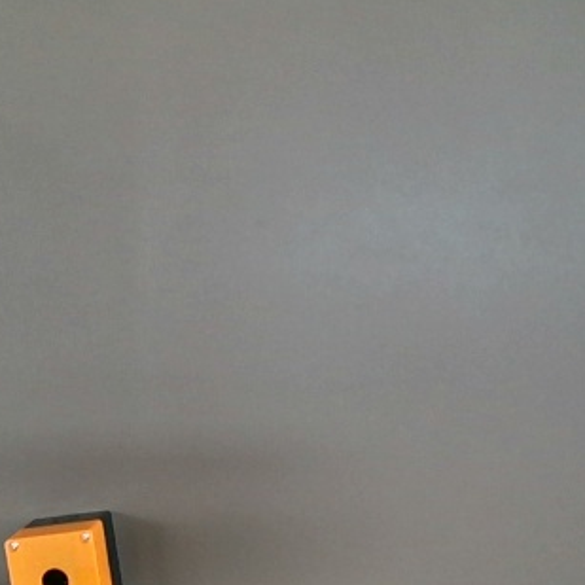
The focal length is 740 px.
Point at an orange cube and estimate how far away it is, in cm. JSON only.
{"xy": [63, 565], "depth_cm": 58.5}
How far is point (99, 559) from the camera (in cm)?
59.4
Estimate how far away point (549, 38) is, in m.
0.613
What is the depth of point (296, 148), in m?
0.620
